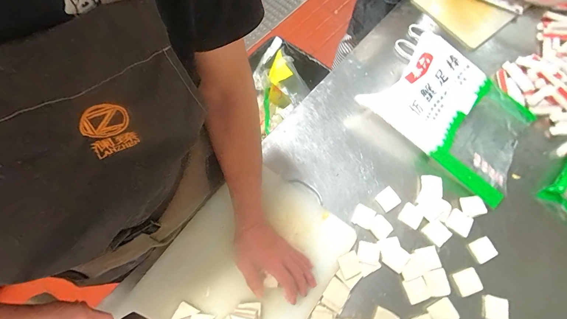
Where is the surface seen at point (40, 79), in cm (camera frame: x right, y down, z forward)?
(-15.2, -5.0, 18.1)

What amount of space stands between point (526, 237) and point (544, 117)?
30.8 cm

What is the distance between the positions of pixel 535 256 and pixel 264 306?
691 mm

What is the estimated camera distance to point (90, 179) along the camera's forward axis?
253 mm

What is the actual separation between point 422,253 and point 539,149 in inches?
16.26

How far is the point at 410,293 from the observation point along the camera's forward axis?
1.885 feet

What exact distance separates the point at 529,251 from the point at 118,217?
0.916 meters

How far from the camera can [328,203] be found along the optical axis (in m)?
0.633

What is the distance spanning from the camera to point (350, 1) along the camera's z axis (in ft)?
6.304

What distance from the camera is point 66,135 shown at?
0.692ft

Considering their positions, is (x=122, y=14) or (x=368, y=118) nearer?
(x=122, y=14)

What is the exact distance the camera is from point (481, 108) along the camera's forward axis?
717mm

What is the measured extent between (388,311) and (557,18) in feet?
3.239

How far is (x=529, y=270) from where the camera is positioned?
0.734 metres

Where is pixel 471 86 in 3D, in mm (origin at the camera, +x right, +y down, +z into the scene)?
(446, -172, 683)

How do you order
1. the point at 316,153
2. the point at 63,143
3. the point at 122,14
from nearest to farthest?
the point at 122,14 < the point at 63,143 < the point at 316,153

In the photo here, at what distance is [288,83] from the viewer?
3.355ft

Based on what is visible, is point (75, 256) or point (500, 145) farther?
point (500, 145)

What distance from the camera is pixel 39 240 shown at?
23.8 cm

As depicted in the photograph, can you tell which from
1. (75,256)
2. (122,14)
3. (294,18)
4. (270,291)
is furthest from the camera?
(294,18)

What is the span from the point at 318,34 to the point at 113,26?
80.59 inches

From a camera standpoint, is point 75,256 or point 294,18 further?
point 294,18

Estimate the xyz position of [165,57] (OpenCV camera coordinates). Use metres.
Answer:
(-0.093, -0.080, 0.227)
